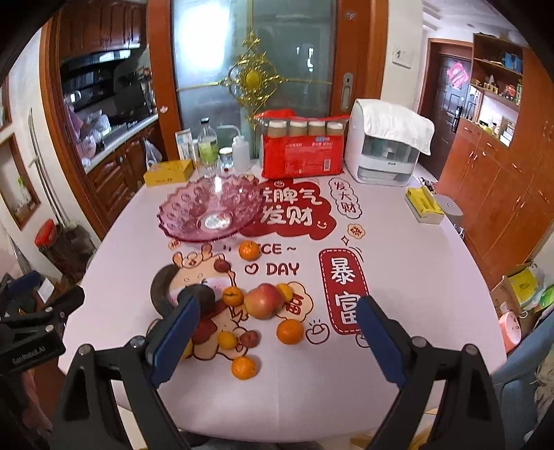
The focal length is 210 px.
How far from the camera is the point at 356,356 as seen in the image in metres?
0.317

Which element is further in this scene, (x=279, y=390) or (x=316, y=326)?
(x=316, y=326)

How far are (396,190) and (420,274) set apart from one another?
383 millimetres

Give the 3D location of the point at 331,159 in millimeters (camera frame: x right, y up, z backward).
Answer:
(187, 274, -686)

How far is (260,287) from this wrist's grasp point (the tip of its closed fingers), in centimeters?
23.6

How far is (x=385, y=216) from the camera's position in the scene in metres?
0.582

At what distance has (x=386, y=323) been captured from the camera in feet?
0.268

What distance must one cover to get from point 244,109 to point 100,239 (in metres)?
1.325

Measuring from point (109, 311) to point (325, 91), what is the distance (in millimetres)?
965

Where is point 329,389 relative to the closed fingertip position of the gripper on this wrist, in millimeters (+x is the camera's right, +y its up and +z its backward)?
(85, -214, -149)

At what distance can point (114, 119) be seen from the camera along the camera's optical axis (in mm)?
1360

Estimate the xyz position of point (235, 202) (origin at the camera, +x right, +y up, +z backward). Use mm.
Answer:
(-120, 102, -588)

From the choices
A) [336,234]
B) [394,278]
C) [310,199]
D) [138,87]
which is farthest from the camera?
[138,87]

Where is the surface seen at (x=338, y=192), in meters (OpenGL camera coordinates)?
(0.198, 0.147, -0.657)

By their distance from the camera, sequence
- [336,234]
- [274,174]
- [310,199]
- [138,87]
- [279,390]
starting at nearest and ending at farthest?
1. [279,390]
2. [336,234]
3. [310,199]
4. [274,174]
5. [138,87]

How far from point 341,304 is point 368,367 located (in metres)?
0.139

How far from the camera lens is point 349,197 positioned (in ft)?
2.102

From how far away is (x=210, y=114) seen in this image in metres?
0.708

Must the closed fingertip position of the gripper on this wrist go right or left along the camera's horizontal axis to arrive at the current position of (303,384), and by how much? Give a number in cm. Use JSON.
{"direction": "right", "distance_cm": 4.2}

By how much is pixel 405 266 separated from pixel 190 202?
0.603 m

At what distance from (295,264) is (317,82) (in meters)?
0.666

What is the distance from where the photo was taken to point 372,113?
20.26 inches

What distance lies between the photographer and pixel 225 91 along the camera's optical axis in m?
0.648

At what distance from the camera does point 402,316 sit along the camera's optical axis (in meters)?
0.365

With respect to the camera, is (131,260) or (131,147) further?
(131,147)

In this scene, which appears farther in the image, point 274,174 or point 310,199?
point 274,174

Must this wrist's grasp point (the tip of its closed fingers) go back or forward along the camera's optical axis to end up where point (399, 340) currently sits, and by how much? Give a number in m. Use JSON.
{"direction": "back", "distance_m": 0.059}
